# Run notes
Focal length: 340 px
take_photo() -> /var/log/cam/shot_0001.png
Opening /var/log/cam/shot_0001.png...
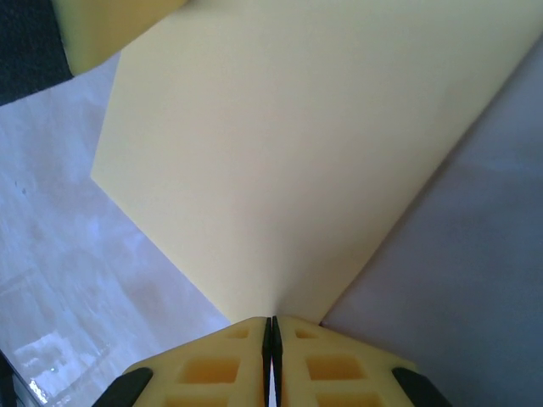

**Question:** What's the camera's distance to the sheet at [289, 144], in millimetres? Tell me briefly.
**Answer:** It's roughly 79 mm from the lens.

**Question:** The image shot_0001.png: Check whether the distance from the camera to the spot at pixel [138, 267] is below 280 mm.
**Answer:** Yep

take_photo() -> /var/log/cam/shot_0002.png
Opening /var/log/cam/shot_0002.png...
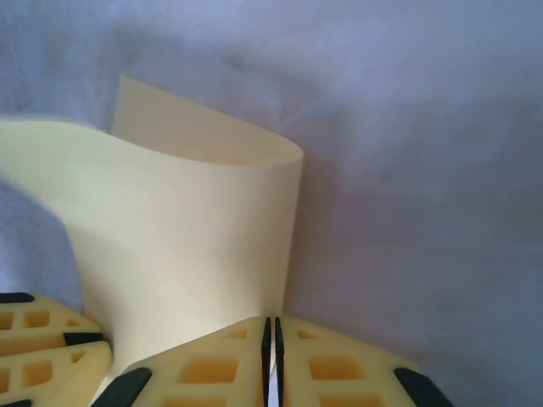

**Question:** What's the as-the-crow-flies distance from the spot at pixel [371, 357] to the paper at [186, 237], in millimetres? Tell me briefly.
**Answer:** Around 76 mm, point to point.

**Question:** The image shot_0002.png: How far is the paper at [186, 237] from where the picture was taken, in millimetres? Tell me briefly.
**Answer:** Somewhere near 120 mm.

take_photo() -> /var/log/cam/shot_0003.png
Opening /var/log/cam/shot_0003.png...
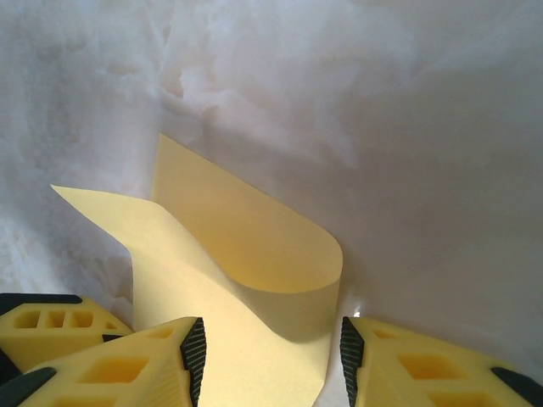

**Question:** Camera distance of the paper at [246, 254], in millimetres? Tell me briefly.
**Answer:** 117 mm from the camera.

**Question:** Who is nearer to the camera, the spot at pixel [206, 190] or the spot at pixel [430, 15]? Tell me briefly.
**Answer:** The spot at pixel [430, 15] is closer.

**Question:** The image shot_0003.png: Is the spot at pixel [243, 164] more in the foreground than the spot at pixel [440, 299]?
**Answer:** Nope

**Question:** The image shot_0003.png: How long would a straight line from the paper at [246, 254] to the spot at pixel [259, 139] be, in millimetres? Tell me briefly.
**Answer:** Looks like 41 mm.

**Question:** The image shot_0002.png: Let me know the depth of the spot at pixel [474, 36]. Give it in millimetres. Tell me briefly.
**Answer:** That's 68 mm.

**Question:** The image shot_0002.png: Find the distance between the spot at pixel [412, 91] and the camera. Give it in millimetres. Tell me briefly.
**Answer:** About 75 mm.

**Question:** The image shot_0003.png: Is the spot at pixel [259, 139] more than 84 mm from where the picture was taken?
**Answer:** Yep

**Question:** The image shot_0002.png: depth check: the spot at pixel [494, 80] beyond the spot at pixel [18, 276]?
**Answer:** Nope

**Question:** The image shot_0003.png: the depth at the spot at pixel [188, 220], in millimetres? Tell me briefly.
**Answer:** 133 mm, roughly.

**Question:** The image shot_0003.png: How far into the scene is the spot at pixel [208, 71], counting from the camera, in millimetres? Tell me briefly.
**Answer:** It's 112 mm away.

